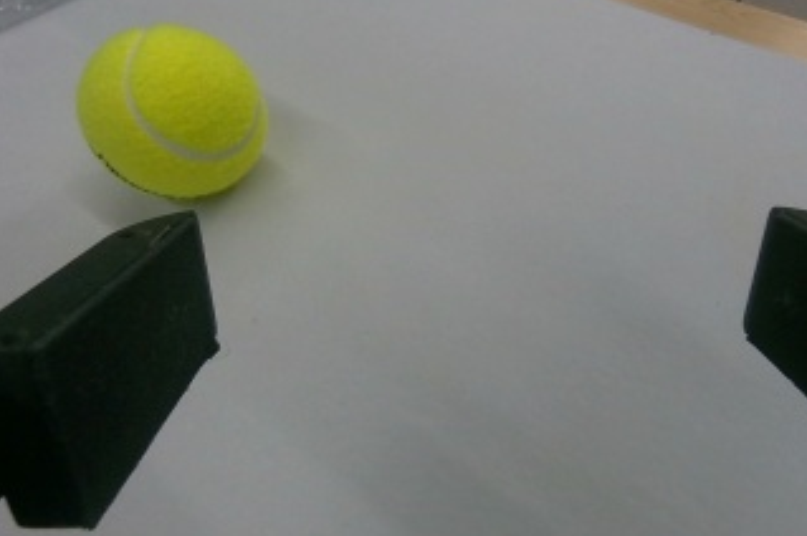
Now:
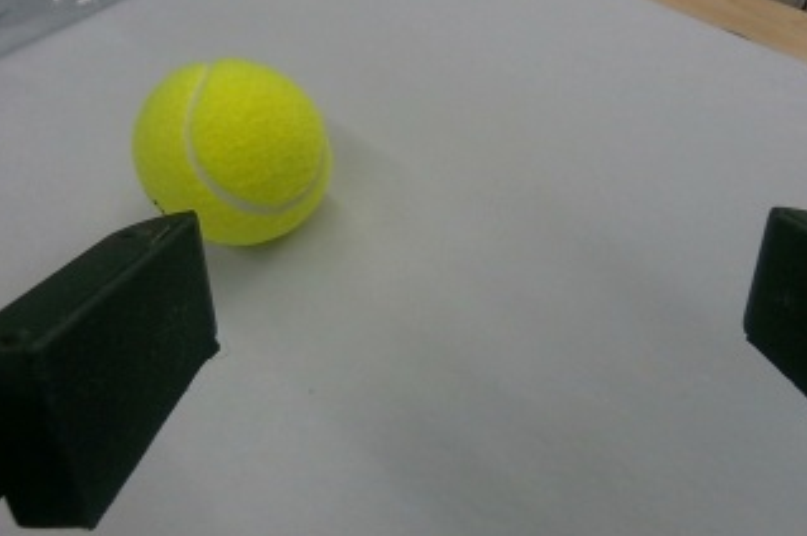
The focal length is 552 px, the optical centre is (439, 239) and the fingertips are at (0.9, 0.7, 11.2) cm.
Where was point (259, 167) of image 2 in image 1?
[196, 115]
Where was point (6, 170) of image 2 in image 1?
out of view
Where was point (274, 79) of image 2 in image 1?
[208, 39]
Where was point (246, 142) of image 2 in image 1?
[182, 91]
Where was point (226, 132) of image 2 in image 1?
[162, 82]
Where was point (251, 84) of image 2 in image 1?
[186, 42]
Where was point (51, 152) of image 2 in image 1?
[1, 133]
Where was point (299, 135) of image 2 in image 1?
[233, 87]
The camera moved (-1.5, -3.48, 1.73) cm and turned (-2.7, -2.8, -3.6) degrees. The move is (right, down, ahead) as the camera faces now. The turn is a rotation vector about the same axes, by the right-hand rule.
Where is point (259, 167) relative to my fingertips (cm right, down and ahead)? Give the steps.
Match in image 1: (196, 115)
Lens distortion: small
Corrected for the turn = (196, 115) rotated by (2.7, 2.8, 3.6) degrees = (234, 76)
Parallax in y = 76 - 167 = -91 px
Pixels from centre = 76 - 239 = -163 px
Depth = (focal length * move down - pixels from centre * move ahead) / parallax = (552 * (-3.48) - (-163) * 1.73) / (-91) = (-1920.96 - (-281.99)) / (-91) = -1638.97 / (-91) = 18.0 cm
Right of the camera = (x - centre x) * depth / focal length = (259 - 439) * 18.0 / 552 = -5.9 cm
Down from the camera = (y - centre y) * depth / focal length = (167 - 239) * 18.0 / 552 = -2.3 cm
Offset = (right, down, depth) - fingertips = (-5.9, -2.3, 18.0) - (0.9, 0.7, 11.2) = (-6.8, -3.0, 6.8) cm
Between the fingers? no
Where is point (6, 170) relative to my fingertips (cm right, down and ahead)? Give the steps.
Match in image 1: out of view, so can't triangulate
Estimated depth ~ 23.8 cm
Right of the camera ~ -18.9 cm
Down from the camera ~ -3.0 cm
Offset = (right, down, depth) - fingertips = (-18.9, -3.0, 23.8) - (0.9, 0.7, 11.2) = (-19.8, -3.7, 12.6) cm
Between the fingers? no
